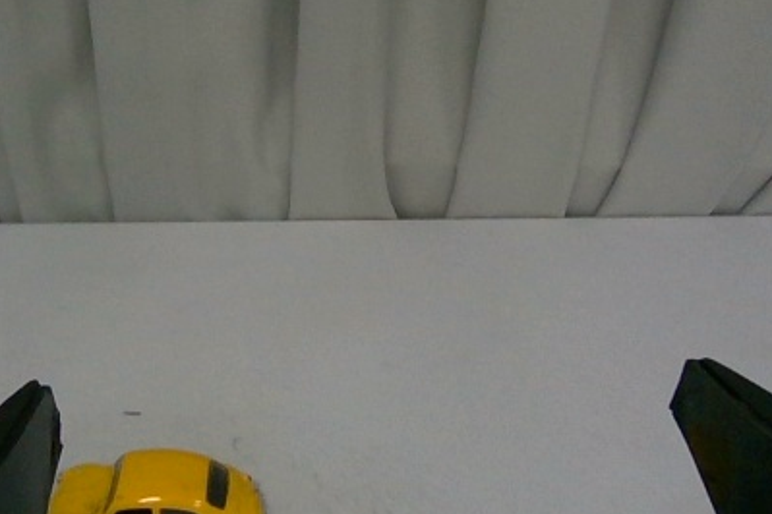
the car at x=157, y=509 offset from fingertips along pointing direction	13.5 cm.
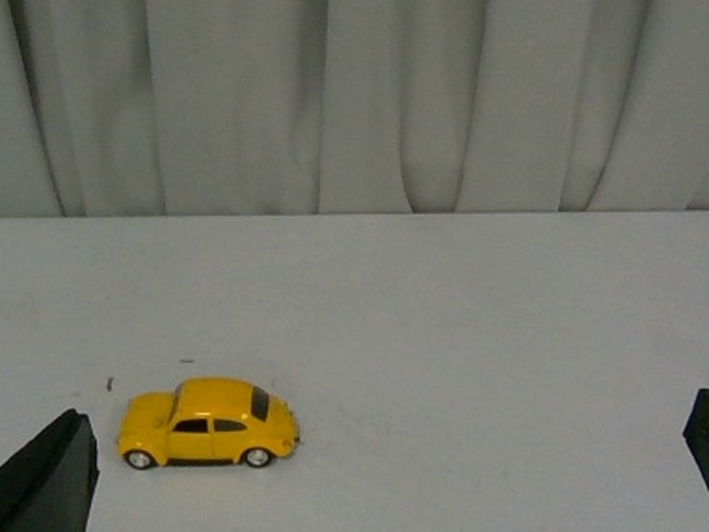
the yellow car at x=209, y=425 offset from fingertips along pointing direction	22.3 cm.
